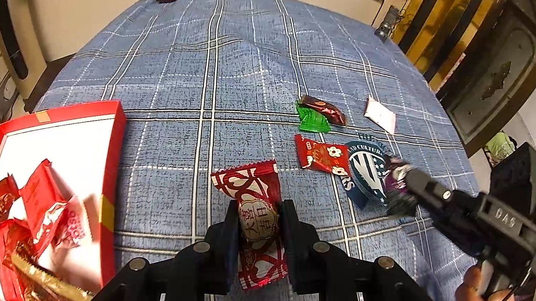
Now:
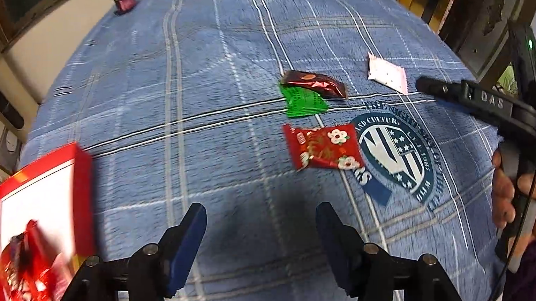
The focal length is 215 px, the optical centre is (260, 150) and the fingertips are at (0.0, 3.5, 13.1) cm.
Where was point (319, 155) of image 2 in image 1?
[320, 160]
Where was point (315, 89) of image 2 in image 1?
[324, 113]
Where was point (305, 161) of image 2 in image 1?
[310, 161]
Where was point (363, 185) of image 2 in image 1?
[347, 190]
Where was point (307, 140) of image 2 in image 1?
[312, 148]
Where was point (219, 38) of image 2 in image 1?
[255, 54]
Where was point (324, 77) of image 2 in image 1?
[332, 107]
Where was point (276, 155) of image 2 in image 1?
[286, 155]
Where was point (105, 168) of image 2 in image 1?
[136, 132]
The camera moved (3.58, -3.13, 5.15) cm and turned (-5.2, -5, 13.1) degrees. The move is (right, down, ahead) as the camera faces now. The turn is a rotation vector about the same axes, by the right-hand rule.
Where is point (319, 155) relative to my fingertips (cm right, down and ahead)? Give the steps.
Match in image 1: (320, 160)
Lens distortion: small
Without the rotation = (320, 160) rotated by (5.2, 5, -13.1) degrees = (339, 124)
Shift in y = 124 − 155 = -31 px
Pixels from centre = 124 − 150 = -26 px
Depth = (focal length × move down − pixels from centre × move ahead) ÷ shift = (215 × (-3.13) − (-26) × 5.15) ÷ (-31) = (-672.95 − (-133.9)) ÷ (-31) = -539.05 ÷ (-31) = 17.4 cm
Right of the camera = (x − centre x) × depth ÷ focal length = (319 − 260) × 17.4 ÷ 215 = 4.8 cm
Down from the camera = (y − centre y) × depth ÷ focal length = (155 − 150) × 17.4 ÷ 215 = 0.4 cm
Offset = (right, down, depth) − fingertips = (4.8, 0.4, 17.4) − (0.0, 3.5, 13.1) = (4.8, -3.1, 4.3) cm
Would closing now pinch that exact spot? no
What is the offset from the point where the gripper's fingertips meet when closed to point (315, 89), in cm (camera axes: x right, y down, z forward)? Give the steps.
Match in image 1: (324, 113)
Lens distortion: small
Without the rotation = (324, 113) rotated by (5.2, 5, -13.1) degrees = (334, 75)
Shift in x = 334 − 315 = 19 px
Pixels from centre = 334 − 260 = 74 px
Depth = (focal length × move right − pixels from centre × move ahead) ÷ shift = (215 × 3.58 − 74 × 5.15) ÷ 19 = (769.7 − 381.1) ÷ 19 = 388.6 ÷ 19 = 20.5 cm
Right of the camera ≈ 5.5 cm
Down from the camera ≈ -6.1 cm
Offset = (right, down, depth) − fingertips = (5.5, -6.1, 20.5) − (0.0, 3.5, 13.1) = (5.5, -9.6, 7.4) cm
Would closing now pinch that exact spot? no
